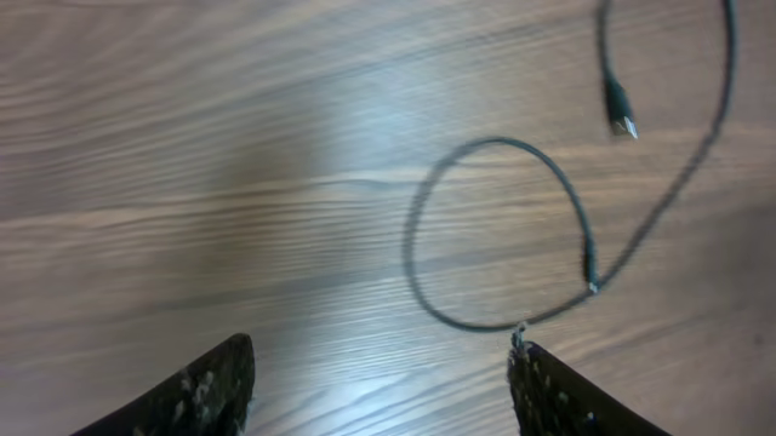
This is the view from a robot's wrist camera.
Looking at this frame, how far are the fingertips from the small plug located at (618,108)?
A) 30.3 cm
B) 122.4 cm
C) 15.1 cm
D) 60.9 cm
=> A
